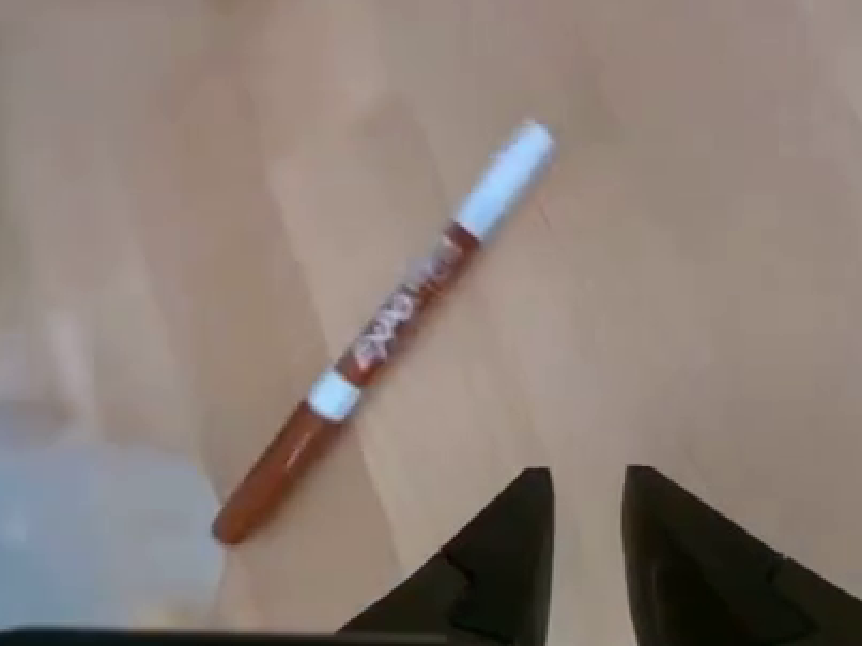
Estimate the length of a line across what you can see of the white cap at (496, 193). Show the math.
Physical size ≈ 3.2 cm
Opposite edges: (470, 231), (545, 127)
Size in the image = √((545 − 470)² + (231 − 127)²) = 128 px
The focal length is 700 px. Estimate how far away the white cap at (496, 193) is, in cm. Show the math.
Depth = focal length × physical size ÷ size in the image = 700 × 3.2 ÷ 128 = 17.5 cm
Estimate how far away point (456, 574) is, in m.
0.070
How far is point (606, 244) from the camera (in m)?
0.168
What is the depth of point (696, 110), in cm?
16.4
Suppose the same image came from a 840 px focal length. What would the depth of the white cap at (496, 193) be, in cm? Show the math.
Depth = focal length × physical size ÷ size in the image = 840 × 3.2 ÷ 128 = 21.0 cm
